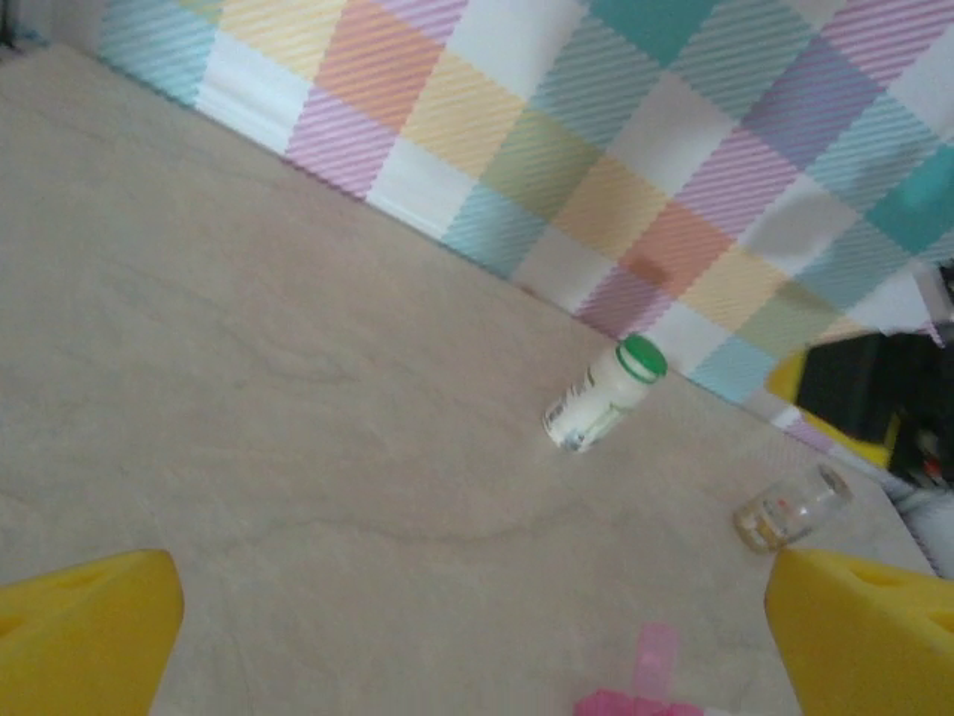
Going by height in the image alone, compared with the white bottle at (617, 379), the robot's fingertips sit lower.
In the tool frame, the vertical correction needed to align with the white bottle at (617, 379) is 13.6 centimetres down.
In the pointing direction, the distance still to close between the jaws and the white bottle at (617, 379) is 32.4 centimetres.
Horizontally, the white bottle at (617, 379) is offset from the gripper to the right.
